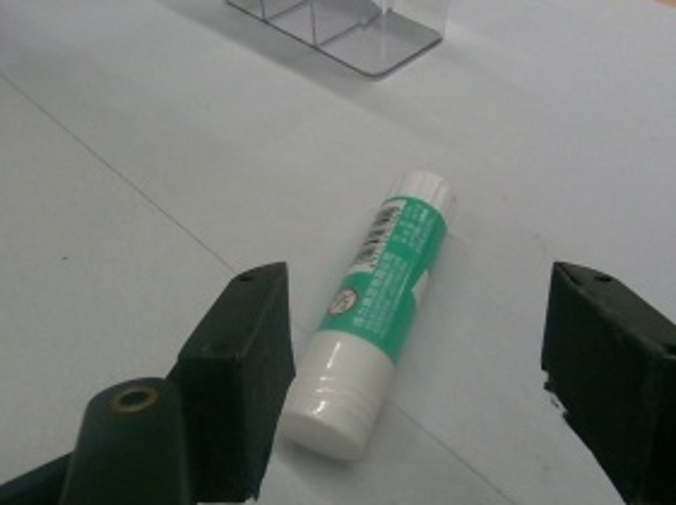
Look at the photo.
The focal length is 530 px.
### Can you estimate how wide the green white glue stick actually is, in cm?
Around 2.3 centimetres, I'd say.

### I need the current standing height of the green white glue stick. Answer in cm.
It's 2.6 centimetres tall.

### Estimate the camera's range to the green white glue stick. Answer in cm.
13.5 centimetres from the camera.

